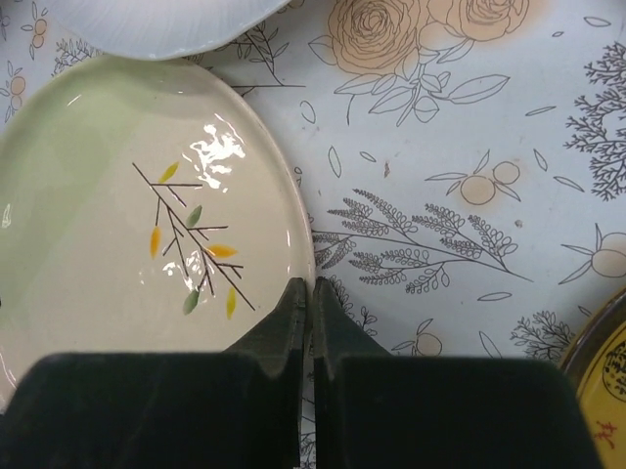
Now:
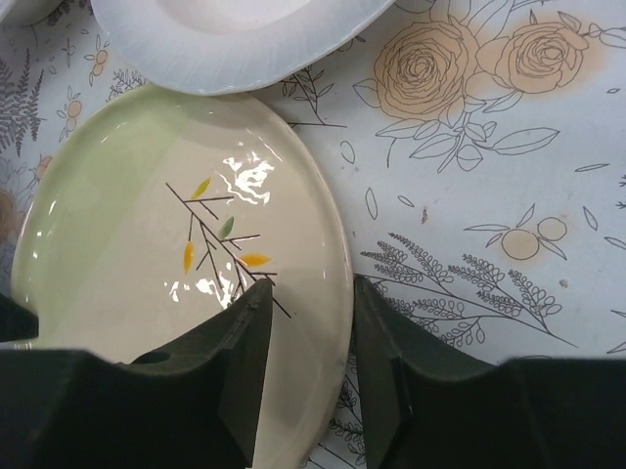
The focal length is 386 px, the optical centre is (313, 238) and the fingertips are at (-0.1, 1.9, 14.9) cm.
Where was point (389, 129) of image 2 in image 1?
[347, 86]
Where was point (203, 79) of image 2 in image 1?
[153, 43]
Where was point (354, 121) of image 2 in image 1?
[312, 80]
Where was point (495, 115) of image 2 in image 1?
[448, 65]
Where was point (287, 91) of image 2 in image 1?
[242, 53]
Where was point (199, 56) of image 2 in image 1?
[146, 17]
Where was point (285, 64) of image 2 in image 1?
[236, 22]
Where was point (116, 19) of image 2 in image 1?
out of view
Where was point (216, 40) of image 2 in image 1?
[163, 1]
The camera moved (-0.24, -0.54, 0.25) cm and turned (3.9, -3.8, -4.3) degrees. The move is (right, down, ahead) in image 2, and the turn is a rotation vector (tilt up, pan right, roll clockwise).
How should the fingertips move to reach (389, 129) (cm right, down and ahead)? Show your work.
Same point in image 1: (347, 86)
Lens distortion: small
Corrected for the turn = (347, 86) rotated by (-3.9, 3.8, 4.3) degrees = (382, 118)
Shift in y = 118 - 129 = -11 px
Pixels from centre = 118 - 238 = -120 px
Depth = (focal length * move down - pixels from centre * move ahead) / shift = (386 * (-0.54) - (-120) * 0.25) / (-11) = (-208.44 - (-30)) / (-11) = -178.44 / (-11) = 16.2 cm
Right of the camera = (x - centre x) * depth / focal length = (389 - 313) * 16.2 / 386 = 3.2 cm
Down from the camera = (y - centre y) * depth / focal length = (129 - 238) * 16.2 / 386 = -4.6 cm
Offset = (right, down, depth) - fingertips = (3.2, -4.6, 16.2) - (-0.1, 1.9, 14.9) = (3.3, -6.5, 1.3) cm
Between the fingers? no
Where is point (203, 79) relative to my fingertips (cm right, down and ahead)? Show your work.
Same point in image 1: (153, 43)
Lens distortion: small, but the shift is too small to rely on once the turn is undone
Depth by eye ~ 15.0 cm
Right of the camera = (x - centre x) * depth / focal length = (203 - 313) * 15.0 / 386 = -4.3 cm
Down from the camera = (y - centre y) * depth / focal length = (79 - 238) * 15.0 / 386 = -6.2 cm
Offset = (right, down, depth) - fingertips = (-4.3, -6.2, 15.0) - (-0.1, 1.9, 14.9) = (-4.2, -8.1, 0.1) cm
Between the fingers? no
